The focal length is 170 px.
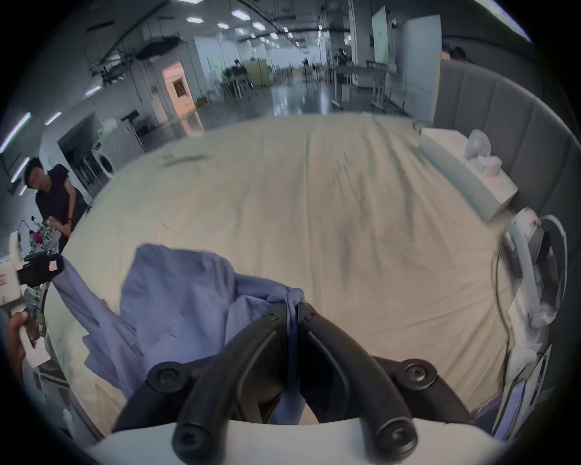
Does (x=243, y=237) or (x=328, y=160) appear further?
(x=328, y=160)

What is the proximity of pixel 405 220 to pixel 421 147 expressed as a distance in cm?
29.6

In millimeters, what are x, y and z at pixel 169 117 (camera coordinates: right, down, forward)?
(-5016, -4782, 4933)

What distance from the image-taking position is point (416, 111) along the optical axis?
173.1 cm

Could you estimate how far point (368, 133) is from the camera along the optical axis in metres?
0.449

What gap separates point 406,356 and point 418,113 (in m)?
3.074

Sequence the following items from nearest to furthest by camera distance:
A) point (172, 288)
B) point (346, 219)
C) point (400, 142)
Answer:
point (172, 288) < point (346, 219) < point (400, 142)

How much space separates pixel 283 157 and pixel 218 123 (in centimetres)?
349.1

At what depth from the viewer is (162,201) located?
0.372m

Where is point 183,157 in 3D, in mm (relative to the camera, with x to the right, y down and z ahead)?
(-409, -286, 537)

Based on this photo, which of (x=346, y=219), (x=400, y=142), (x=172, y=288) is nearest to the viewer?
(x=172, y=288)

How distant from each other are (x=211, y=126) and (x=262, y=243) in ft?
12.046

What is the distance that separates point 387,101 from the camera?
255.2cm

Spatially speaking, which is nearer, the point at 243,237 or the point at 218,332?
the point at 218,332

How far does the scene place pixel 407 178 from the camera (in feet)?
0.981

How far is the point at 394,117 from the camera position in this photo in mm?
561

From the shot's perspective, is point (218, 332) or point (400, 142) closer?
point (218, 332)

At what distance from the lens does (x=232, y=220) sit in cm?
28.9

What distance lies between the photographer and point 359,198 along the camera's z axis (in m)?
0.280

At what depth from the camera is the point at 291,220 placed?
0.270m

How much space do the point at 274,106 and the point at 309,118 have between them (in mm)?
3203

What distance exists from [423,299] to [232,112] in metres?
4.466

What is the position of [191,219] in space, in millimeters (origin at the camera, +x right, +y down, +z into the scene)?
(-197, -26, 307)
